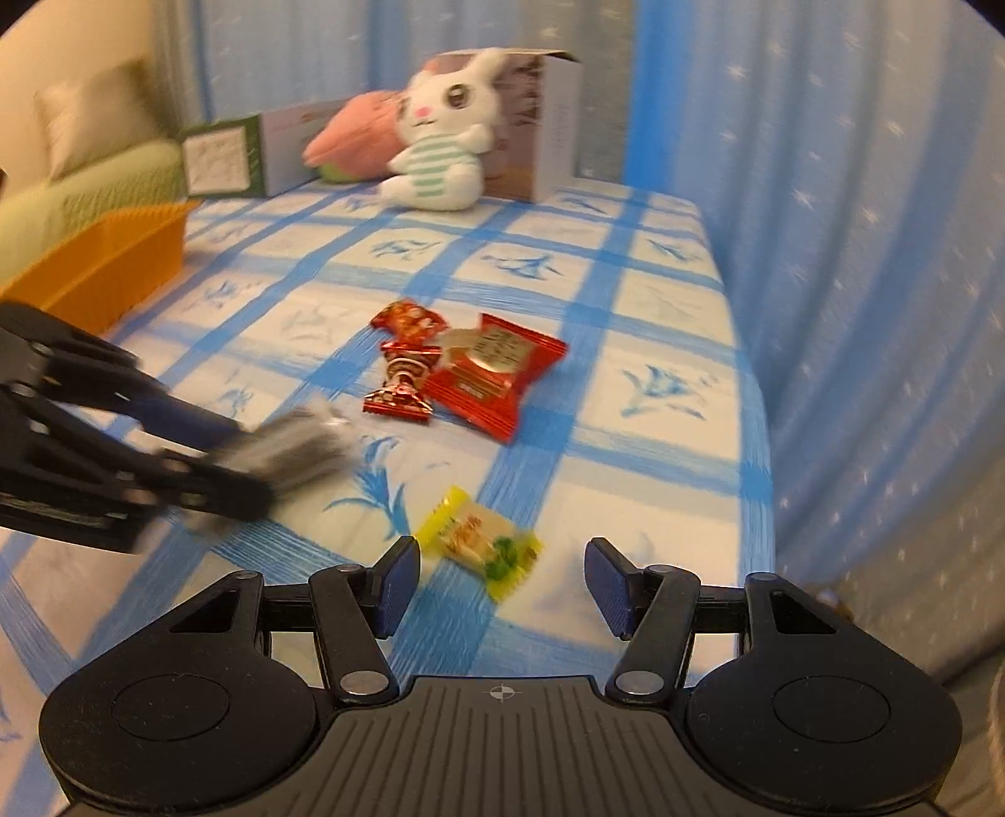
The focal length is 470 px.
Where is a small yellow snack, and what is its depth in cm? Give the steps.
Location: (462, 531)
Edge pixels: (432, 511), (526, 575)
Size in pixels = √((526 − 432)² + (575 − 511)²) = 114 px
Real size ≈ 4.5 cm
Depth = focal length × real size ÷ size in pixels = 470 × 4.5 ÷ 114 = 18.6 cm
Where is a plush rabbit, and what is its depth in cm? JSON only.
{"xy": [448, 114], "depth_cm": 38.7}
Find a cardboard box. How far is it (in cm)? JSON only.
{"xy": [532, 160], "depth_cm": 45.9}
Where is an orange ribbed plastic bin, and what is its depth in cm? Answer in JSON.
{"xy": [120, 259], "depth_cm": 28.2}
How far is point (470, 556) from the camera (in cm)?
16.8
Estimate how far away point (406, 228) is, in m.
0.419
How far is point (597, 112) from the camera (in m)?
0.557
